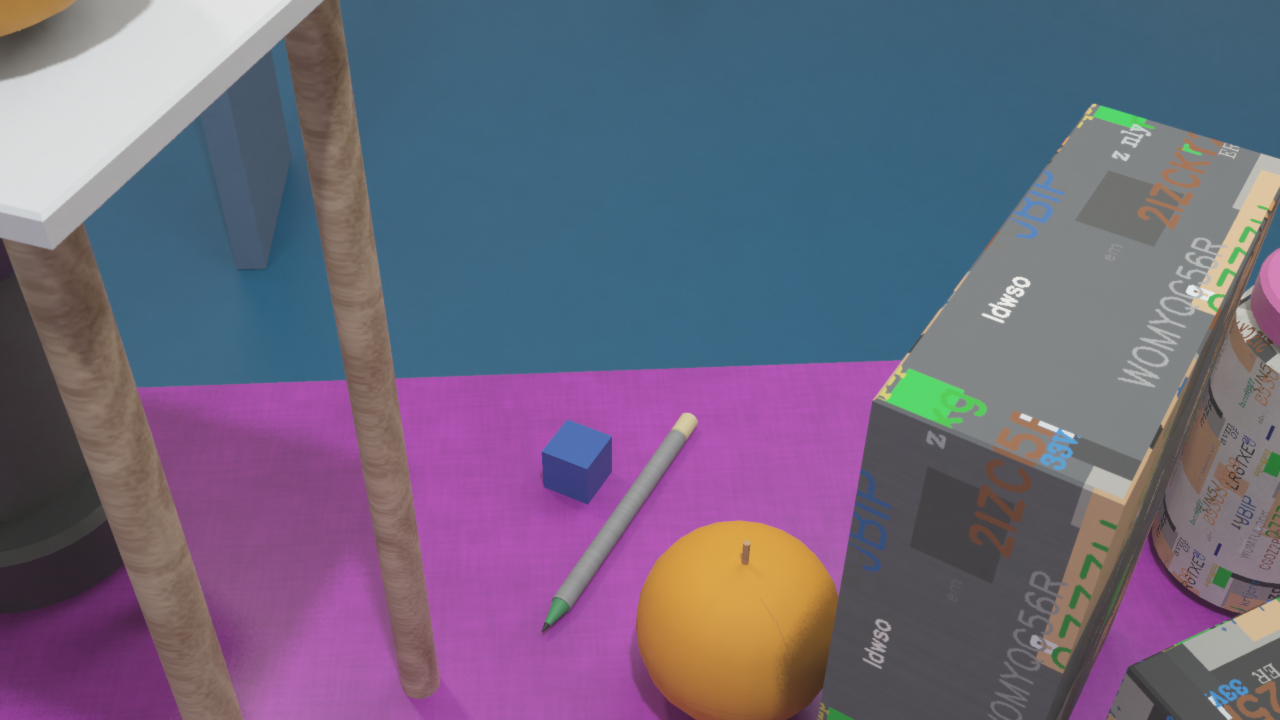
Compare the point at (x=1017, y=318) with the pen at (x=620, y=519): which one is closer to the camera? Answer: the point at (x=1017, y=318)
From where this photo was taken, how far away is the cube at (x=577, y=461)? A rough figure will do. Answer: roughly 0.57 metres
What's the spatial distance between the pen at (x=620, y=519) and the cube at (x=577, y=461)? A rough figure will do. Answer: roughly 0.03 metres
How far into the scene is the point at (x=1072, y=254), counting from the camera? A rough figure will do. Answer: roughly 0.36 metres
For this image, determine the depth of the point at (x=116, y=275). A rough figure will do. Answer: roughly 1.73 metres
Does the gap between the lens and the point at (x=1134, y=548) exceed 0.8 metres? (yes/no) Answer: no
